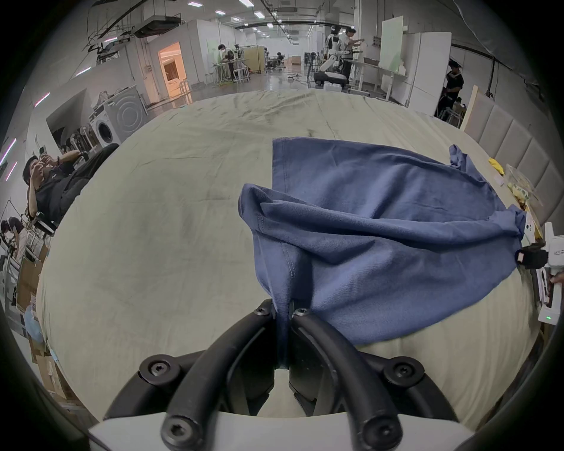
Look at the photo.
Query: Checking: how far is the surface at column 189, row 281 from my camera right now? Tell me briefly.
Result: It's 14.8 cm away.
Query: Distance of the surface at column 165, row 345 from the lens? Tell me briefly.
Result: Around 10.9 cm.
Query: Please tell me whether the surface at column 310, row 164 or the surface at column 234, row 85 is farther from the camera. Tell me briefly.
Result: It's the surface at column 234, row 85.
